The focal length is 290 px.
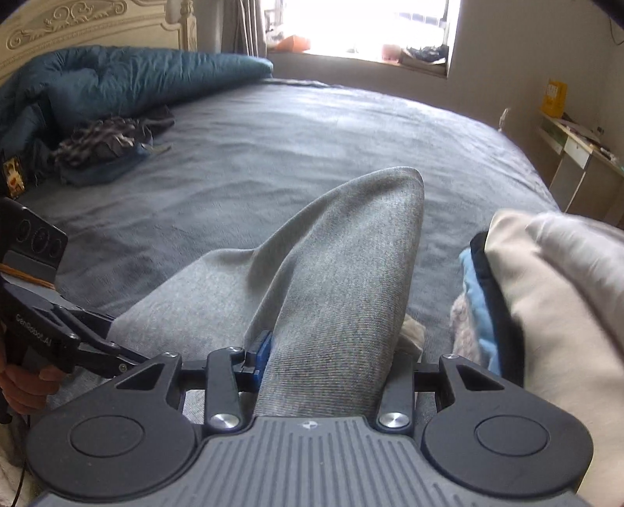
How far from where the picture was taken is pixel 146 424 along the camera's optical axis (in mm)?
49

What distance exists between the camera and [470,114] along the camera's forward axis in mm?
1586

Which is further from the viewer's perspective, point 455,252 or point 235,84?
point 235,84

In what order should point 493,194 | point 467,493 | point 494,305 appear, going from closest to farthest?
1. point 467,493
2. point 494,305
3. point 493,194

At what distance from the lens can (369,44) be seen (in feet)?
6.42

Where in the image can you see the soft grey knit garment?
(332, 254)

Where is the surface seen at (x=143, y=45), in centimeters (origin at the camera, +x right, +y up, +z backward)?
(-96.0, 128.9, -109.5)

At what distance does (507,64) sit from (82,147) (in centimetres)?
228.9

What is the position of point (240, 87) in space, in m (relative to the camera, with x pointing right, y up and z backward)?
(-0.347, 0.905, -1.224)

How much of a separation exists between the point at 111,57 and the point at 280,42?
1.49 metres

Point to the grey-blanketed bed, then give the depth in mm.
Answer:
(273, 137), 721 mm

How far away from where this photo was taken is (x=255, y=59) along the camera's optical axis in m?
1.23

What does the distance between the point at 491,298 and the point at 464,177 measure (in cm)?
57.3

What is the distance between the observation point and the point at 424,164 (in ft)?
2.14

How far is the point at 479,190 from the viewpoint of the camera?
59.3 cm

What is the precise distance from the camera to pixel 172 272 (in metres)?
0.38

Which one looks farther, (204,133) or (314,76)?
(314,76)

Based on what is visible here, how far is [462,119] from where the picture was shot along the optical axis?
42.32 inches

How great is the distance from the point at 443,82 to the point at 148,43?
1.91 m
